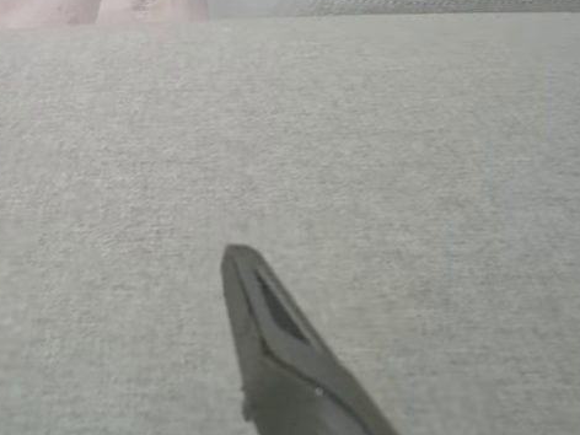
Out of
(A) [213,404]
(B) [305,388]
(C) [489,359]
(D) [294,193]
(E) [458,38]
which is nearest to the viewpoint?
(B) [305,388]

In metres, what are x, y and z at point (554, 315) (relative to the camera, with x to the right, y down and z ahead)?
(0.070, 0.027, 0.193)

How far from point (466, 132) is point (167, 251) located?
0.443 feet

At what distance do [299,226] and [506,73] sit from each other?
0.523 feet

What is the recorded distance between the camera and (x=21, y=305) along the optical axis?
0.166 m

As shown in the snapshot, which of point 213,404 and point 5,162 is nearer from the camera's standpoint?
point 213,404

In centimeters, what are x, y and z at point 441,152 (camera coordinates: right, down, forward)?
(5.4, -2.4, 25.2)

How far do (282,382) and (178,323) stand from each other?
0.095 m

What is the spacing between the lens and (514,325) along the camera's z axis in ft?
0.618

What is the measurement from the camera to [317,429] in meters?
0.076

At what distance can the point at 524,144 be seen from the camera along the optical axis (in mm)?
262

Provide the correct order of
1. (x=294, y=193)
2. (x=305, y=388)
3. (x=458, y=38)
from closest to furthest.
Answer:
(x=305, y=388)
(x=294, y=193)
(x=458, y=38)

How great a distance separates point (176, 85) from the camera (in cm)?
28.5

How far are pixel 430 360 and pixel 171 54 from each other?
0.213 meters

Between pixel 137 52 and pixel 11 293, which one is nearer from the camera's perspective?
pixel 11 293

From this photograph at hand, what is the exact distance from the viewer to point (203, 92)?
280 millimetres

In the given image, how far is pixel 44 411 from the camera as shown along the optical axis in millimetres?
144

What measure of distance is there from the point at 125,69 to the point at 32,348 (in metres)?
0.185

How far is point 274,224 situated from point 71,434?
9.7 centimetres

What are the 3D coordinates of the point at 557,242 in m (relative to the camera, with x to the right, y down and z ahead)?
(0.080, 0.008, 0.217)

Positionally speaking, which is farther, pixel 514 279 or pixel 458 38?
pixel 458 38

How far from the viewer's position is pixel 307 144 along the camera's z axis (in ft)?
0.816

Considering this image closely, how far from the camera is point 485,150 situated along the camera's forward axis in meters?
0.256
